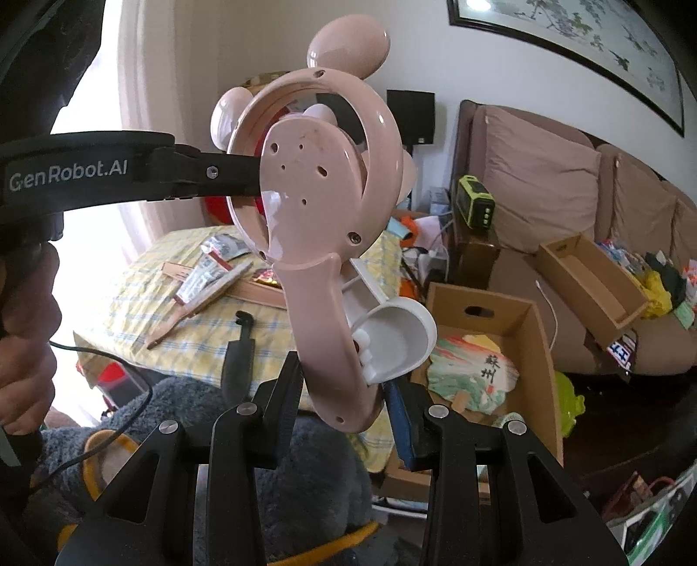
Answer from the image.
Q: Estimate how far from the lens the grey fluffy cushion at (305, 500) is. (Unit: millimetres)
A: ~157 millimetres.
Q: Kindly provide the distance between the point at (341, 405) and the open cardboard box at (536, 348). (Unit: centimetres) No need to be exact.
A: ~47 centimetres.
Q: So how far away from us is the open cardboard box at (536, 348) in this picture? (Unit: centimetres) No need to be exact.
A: ~40 centimetres.
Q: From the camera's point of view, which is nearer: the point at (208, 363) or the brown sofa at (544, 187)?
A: The point at (208, 363).
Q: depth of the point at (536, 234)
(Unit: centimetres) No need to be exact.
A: ~72 centimetres.
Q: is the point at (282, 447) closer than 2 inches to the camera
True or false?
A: False.
